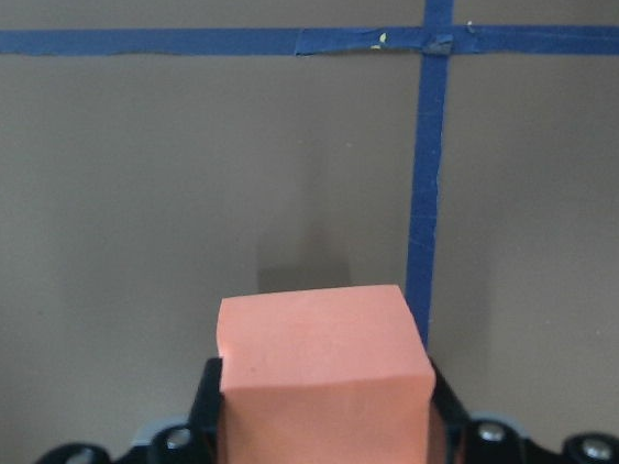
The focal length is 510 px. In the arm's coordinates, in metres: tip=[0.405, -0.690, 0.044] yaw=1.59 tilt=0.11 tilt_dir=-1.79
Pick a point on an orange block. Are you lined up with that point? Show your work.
Orange block: at (328, 375)
Where the gripper would land: (318, 385)
Error right in the image ≈ 0.003 m
Error up in the image ≈ 0.013 m
Image right, in the arm's axes = (cos(yaw), sin(yaw)) = (cos(1.59), sin(1.59)) = (-0.019, 1.000)
Image up, in the arm's axes = (-sin(yaw), cos(yaw)) = (-1.000, -0.019)
Move = error right * image right + error up * image up = 0.003 * (-0.019, 1.000) + 0.013 * (-1.000, -0.019) = (-0.013, 0.003) m
New position = tip + move = (0.405, -0.690) + (-0.013, 0.003) = (0.392, -0.687) m
Distance to move = sqrt((-0.013)^2 + 0.003^2) = 0.013 m
Lined up (within 0.02 m)? 0.013 < 0.02, so yes
